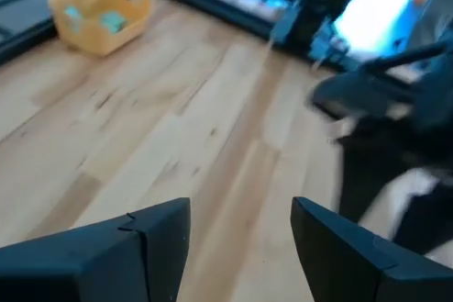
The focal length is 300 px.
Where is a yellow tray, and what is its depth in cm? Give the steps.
Position in the image: (83, 32)
Edges: (55, 23), (146, 23)
Span in pixels = 146 − 55 = 91 px
Real span ≈ 14.4 cm
Depth = focal length × real span ÷ span in pixels = 300 × 14.4 ÷ 91 = 47.5 cm
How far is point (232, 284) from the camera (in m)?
0.304
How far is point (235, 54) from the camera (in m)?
0.579
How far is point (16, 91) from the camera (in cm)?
38.7
